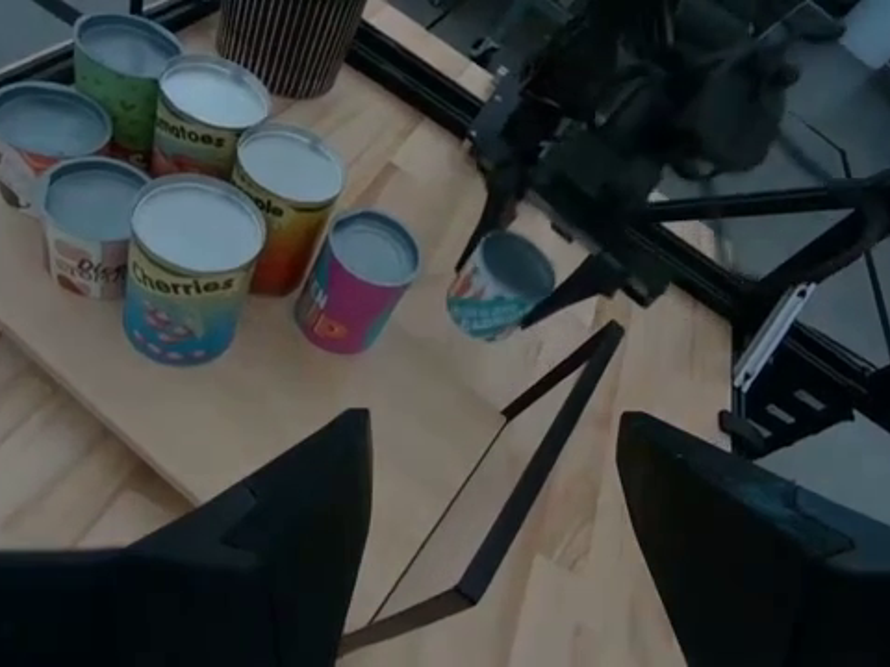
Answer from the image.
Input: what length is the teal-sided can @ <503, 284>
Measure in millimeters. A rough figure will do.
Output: 87 millimeters
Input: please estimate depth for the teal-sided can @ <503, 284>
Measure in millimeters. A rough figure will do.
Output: 429 millimeters
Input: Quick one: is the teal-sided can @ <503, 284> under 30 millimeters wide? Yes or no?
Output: no
